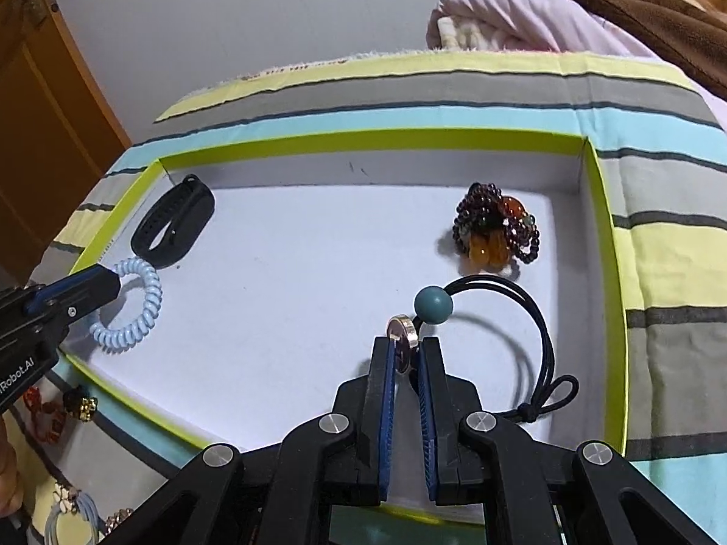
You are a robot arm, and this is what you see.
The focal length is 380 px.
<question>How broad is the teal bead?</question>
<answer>14 millimetres.</answer>
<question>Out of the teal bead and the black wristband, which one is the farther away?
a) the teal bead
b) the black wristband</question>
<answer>b</answer>
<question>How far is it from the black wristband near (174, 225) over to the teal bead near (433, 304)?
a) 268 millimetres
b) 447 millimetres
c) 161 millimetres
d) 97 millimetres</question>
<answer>c</answer>
